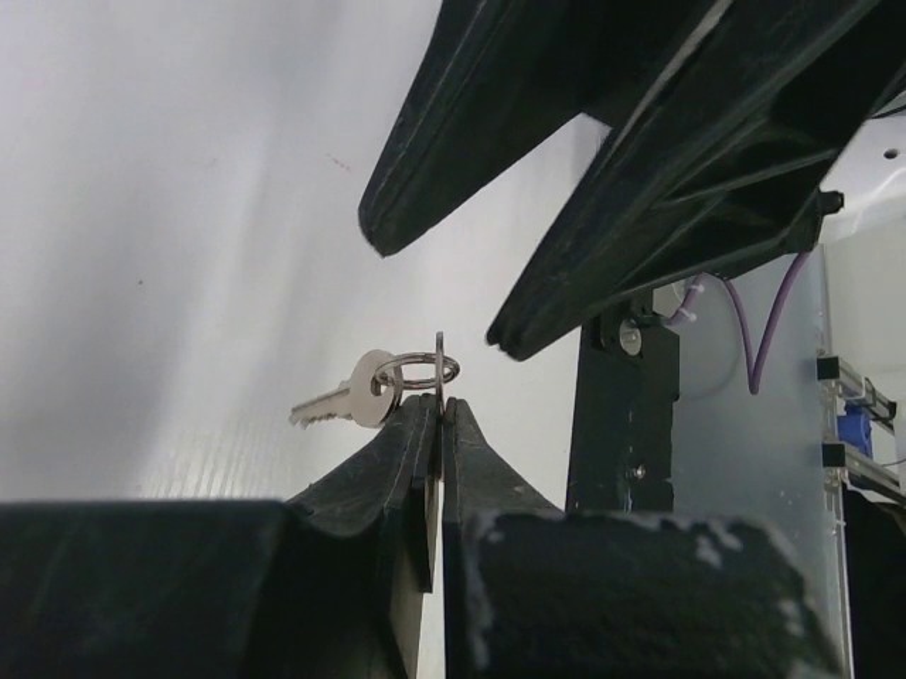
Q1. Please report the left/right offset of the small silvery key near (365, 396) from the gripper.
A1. left 1.9 centimeters

